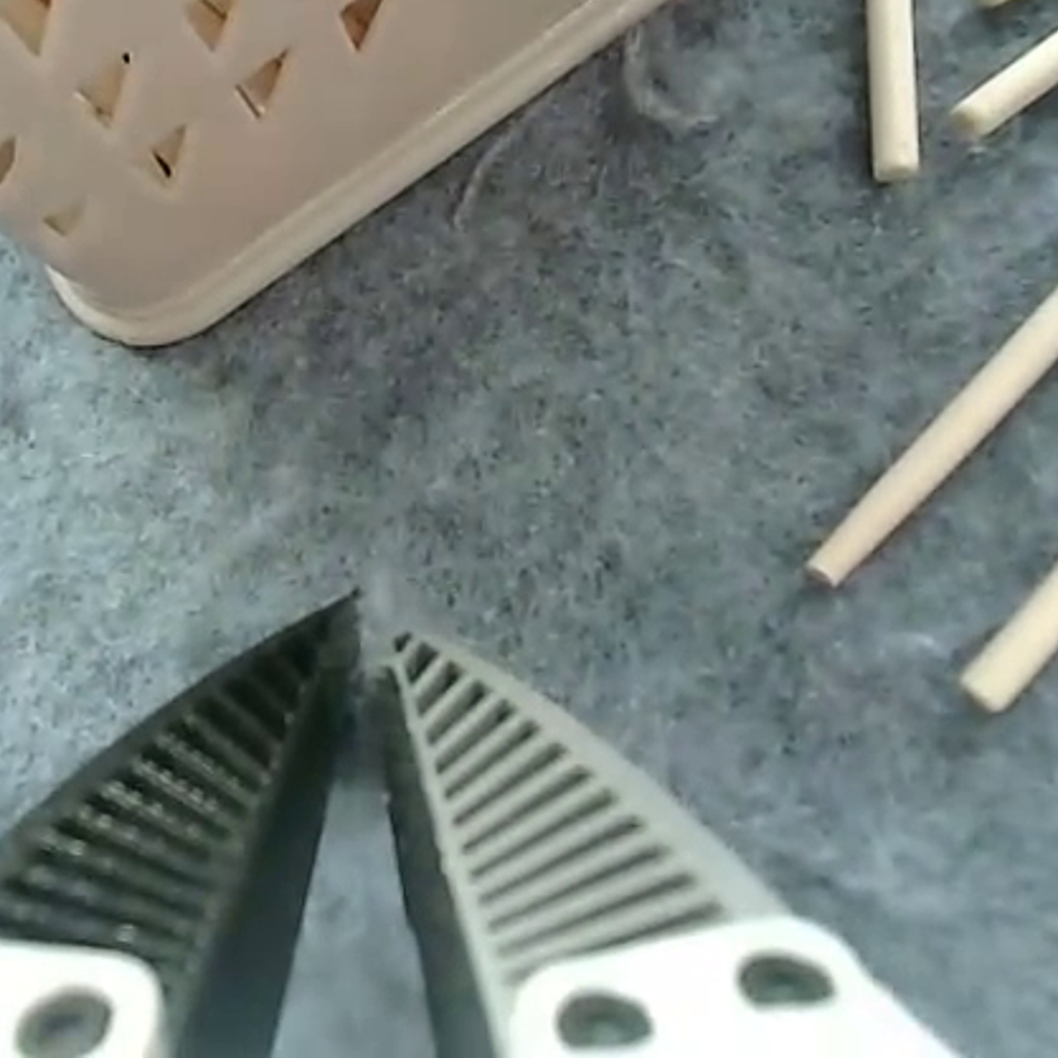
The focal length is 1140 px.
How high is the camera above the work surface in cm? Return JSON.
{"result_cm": 15.0}
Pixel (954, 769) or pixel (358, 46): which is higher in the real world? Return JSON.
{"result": "pixel (358, 46)"}
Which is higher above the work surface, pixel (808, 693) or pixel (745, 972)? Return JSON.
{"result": "pixel (745, 972)"}
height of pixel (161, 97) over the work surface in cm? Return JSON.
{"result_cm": 4.3}
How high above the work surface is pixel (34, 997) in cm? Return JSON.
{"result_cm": 8.0}
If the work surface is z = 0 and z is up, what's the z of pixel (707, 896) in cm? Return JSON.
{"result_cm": 5.6}
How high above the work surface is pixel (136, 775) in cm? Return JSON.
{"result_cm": 5.4}
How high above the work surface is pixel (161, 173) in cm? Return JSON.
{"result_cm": 3.1}
